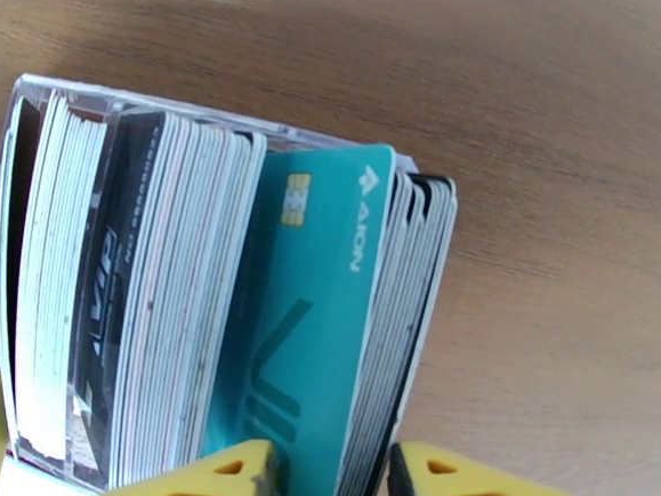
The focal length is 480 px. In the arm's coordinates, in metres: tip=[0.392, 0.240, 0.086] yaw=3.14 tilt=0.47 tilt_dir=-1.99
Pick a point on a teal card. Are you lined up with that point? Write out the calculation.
Teal card: pixel (314, 319)
Going straight down, the gripper lands at: (365, 444)
Gap right in the image ~ -0.009 m
Gap up in the image ~ 0.028 m
Image right, in the arm's axes = (cos(yaw), sin(yaw)) = (cos(3.14), sin(3.14)) = (-1.000, 0.002)
Image up, in the arm's axes = (-sin(yaw), cos(yaw)) = (-0.002, -1.000)
Move = gap right * image right + gap up * image up = -0.009 * (-1.000, 0.002) + 0.028 * (-0.002, -1.000) = (0.009, -0.028) m
New position = tip + move = (0.392, 0.240) + (0.009, -0.028) = (0.401, 0.212) m
Length of the move = sqrt(0.009**2 + (-0.028)**2) = 0.029 m
Lined up (within 0.02 m)? 0.029 >= 0.02, so no
